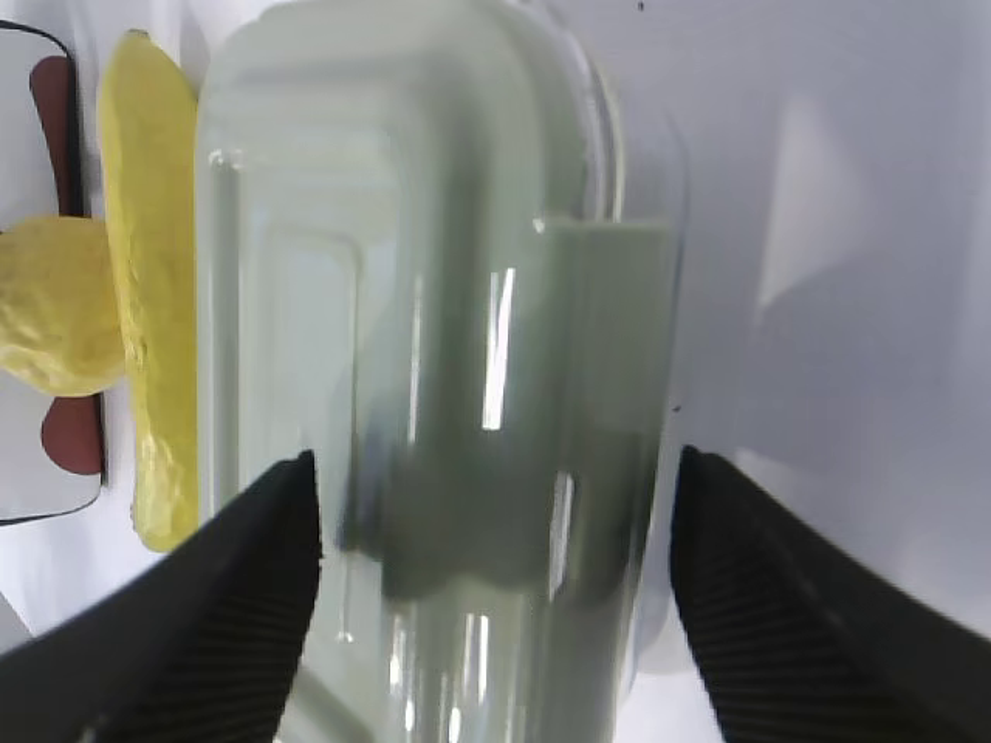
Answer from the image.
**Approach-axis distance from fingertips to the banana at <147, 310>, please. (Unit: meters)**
Approximately 0.136 meters.

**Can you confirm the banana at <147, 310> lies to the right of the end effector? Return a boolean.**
False

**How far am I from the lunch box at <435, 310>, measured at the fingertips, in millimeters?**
Approximately 34 millimeters.

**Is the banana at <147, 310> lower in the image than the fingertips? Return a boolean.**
False.

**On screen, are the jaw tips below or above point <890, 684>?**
Above.

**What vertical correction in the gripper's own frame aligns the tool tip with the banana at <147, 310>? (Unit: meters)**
0.021 meters down.

